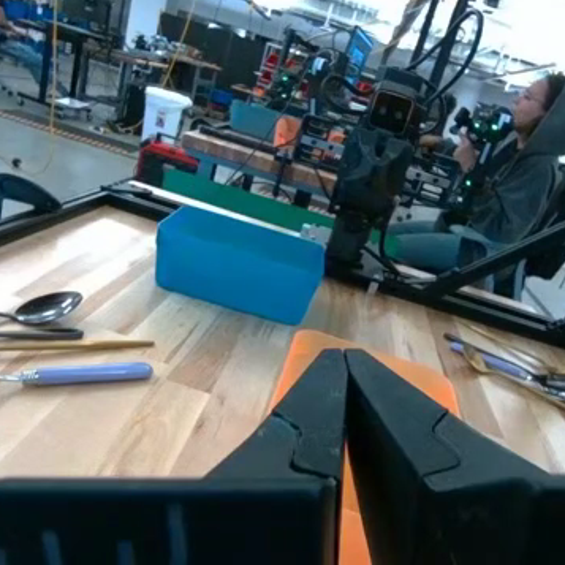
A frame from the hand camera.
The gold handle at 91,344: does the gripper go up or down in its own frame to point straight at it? down
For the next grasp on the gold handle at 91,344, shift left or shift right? left
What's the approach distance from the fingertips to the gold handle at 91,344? 28.1 cm
